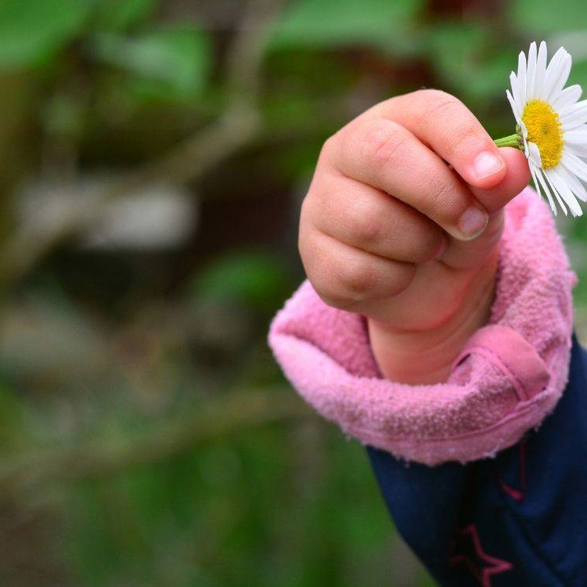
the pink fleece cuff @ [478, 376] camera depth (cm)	47.0
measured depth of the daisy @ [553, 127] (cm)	38.3
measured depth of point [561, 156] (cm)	38.5
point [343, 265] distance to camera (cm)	42.5
